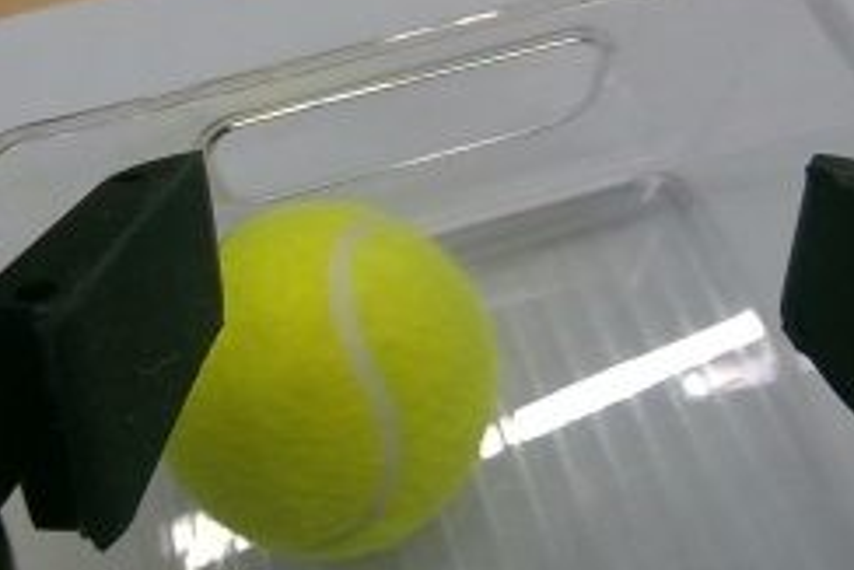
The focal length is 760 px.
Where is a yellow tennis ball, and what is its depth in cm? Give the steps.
Position in the image: (337, 382)
Edges: (298, 553), (388, 219)
Size in the image = √((388 - 298)² + (553 - 219)²) = 346 px
Real size ≈ 6.5 cm
Depth = focal length × real size / size in the image = 760 × 6.5 / 346 = 14.3 cm
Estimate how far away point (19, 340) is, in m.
0.069
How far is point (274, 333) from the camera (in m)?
0.132
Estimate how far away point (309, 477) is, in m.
0.135
